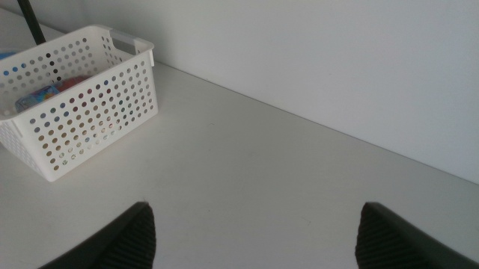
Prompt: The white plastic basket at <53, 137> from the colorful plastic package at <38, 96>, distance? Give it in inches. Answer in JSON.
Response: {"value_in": 5.7}

